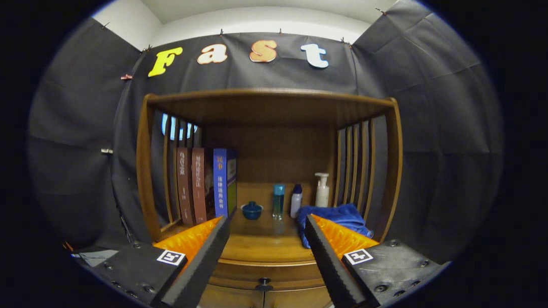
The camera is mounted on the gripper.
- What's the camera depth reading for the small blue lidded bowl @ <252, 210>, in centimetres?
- about 50.2 centimeters
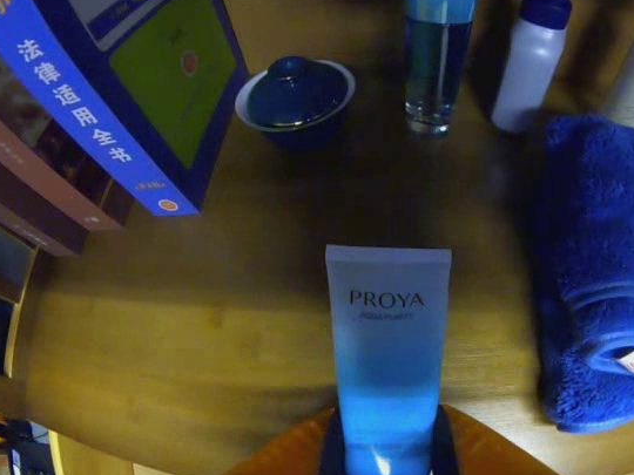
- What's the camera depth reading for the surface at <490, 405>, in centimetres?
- about 16.3 centimeters
